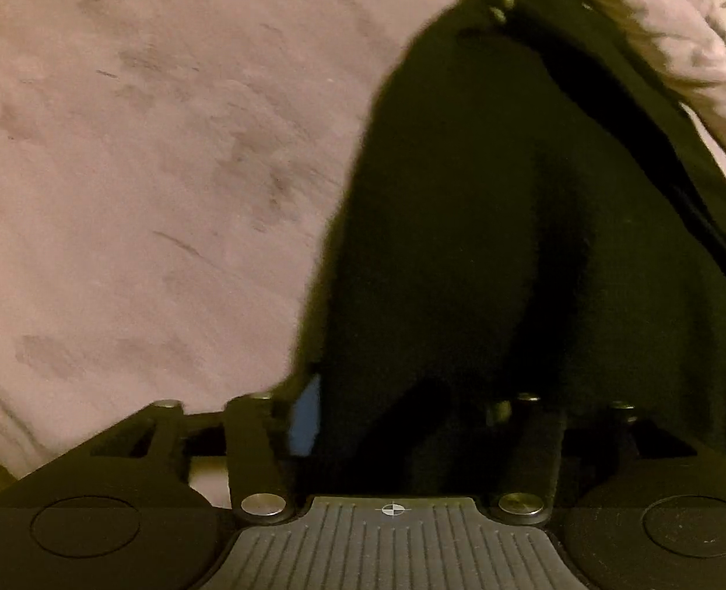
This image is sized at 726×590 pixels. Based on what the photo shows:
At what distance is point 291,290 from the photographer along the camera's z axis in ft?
0.533

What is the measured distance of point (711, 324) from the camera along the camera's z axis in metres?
0.258

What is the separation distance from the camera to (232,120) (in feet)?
0.542

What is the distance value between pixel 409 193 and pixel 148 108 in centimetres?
11.4

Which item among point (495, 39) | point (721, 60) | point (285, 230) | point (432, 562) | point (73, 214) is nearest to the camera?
point (432, 562)

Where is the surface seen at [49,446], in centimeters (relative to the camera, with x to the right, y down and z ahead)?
(-10.4, 5.1, 11.0)

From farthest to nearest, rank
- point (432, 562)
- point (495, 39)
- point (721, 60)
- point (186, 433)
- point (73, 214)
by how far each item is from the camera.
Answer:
point (721, 60), point (495, 39), point (73, 214), point (186, 433), point (432, 562)

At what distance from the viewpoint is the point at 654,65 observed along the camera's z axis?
49.8 centimetres

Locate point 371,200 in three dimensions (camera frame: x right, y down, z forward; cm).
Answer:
(0.3, -3.8, 17.3)

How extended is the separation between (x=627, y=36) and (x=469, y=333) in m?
0.618

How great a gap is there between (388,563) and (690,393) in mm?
277

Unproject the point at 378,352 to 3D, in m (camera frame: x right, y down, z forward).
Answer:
(0.005, 0.020, 0.152)

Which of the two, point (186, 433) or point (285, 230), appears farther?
point (285, 230)

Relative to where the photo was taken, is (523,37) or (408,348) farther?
(523,37)

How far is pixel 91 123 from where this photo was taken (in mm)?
139

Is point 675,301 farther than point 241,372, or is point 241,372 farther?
point 675,301

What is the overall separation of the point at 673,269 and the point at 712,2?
91.6cm

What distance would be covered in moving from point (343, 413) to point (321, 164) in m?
0.101

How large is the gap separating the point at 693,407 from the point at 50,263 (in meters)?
0.354

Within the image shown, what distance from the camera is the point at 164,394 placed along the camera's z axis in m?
0.134

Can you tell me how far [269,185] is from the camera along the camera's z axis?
0.551 ft

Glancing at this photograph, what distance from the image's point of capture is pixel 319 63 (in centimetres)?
19.1

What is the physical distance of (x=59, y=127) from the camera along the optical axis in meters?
0.132
